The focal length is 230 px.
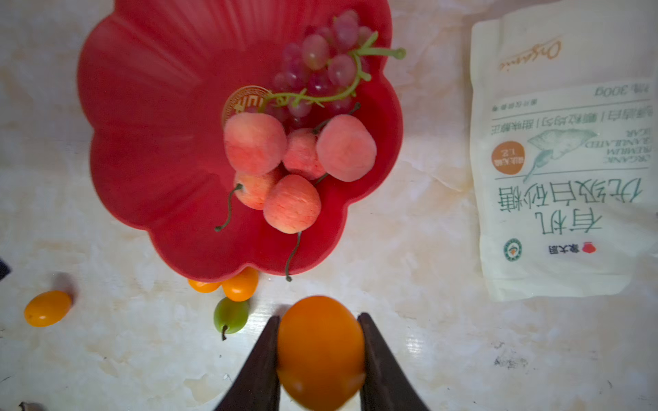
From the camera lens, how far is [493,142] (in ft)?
0.619

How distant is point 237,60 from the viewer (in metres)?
0.216

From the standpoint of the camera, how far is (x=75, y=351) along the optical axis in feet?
0.862

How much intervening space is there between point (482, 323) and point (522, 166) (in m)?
0.131

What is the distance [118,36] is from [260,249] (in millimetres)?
196

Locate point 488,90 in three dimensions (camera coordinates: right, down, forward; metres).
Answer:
(0.133, -0.077, 0.181)

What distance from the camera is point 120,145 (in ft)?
0.640

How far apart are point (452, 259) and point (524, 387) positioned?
122 mm

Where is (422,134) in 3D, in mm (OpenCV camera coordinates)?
(89, -50, 201)

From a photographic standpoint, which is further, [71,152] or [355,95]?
[71,152]

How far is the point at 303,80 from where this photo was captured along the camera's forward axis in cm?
15.6

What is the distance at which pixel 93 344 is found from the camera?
259 millimetres

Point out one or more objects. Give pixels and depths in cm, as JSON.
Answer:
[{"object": "fruit bowl", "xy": [142, 125], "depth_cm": 20.5}, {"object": "orange ball", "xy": [320, 359], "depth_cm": 7.1}]

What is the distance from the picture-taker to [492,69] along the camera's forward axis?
7.01 inches

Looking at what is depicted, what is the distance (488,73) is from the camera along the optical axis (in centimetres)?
18.0

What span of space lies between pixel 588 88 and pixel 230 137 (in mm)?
255

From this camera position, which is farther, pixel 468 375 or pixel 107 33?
pixel 468 375
